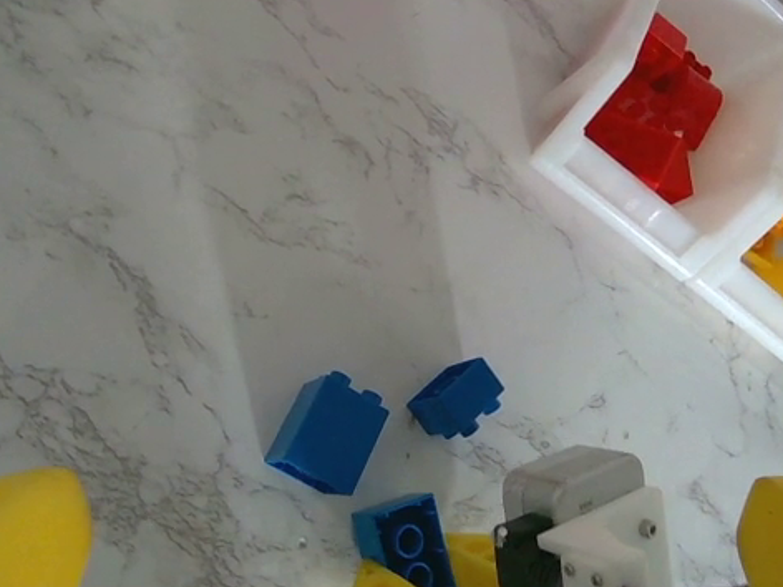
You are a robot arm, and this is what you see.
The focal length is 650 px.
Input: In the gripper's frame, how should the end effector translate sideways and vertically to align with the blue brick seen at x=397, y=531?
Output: To center the blue brick seen at x=397, y=531 on the tool axis, the gripper moves 7mm left and 143mm down.
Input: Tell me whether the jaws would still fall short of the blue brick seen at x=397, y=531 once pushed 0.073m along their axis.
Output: yes
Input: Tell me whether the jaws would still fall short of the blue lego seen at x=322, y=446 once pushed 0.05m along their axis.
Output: yes
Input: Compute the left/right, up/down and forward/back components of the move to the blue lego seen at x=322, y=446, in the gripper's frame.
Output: Measured from the fingertips in gripper coordinates, the blue lego seen at x=322, y=446 lies 37mm left, 102mm down and 126mm forward.
